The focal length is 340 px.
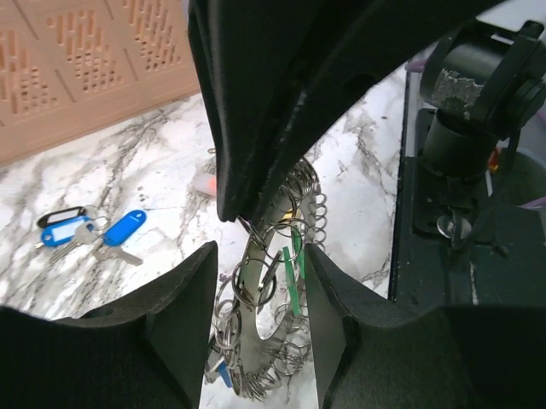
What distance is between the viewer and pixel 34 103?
38.6 cm

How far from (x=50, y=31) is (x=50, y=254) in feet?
0.774

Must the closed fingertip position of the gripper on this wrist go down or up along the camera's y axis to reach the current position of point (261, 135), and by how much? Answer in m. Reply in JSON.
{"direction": "up", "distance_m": 0.040}

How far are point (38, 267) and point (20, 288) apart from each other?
22 mm

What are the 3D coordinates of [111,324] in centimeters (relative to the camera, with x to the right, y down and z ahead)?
(-3.1, 2.2, 6.2)

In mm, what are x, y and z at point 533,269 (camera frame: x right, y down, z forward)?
(219, 52, 281)

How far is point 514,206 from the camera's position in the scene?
0.325 metres

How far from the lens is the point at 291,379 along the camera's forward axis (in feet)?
0.790

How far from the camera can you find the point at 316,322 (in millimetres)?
106

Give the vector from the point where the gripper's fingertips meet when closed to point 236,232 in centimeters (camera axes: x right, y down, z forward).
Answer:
(-3.1, 0.4, 17.8)

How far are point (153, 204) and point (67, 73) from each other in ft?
0.630

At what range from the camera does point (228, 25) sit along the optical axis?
0.214ft

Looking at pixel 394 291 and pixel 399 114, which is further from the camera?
pixel 399 114

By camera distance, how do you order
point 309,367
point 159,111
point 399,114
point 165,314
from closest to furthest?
point 165,314
point 309,367
point 399,114
point 159,111

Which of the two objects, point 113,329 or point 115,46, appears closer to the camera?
point 113,329

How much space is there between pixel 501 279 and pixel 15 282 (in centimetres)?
42.9

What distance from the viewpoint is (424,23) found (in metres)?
0.062

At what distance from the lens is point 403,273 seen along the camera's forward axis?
28.9 centimetres

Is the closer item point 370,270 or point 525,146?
point 370,270

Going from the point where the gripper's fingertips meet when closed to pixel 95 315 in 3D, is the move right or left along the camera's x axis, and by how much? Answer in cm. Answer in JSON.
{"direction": "left", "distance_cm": 3.3}

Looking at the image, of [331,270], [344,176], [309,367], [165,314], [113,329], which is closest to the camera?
[113,329]

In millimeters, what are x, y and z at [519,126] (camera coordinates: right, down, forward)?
(191, -65, 260)

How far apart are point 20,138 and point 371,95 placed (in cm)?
45.4

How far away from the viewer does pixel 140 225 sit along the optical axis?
337mm

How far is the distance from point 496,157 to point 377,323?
378 mm

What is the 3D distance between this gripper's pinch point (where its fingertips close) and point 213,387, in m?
0.148

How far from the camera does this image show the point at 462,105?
0.267 metres
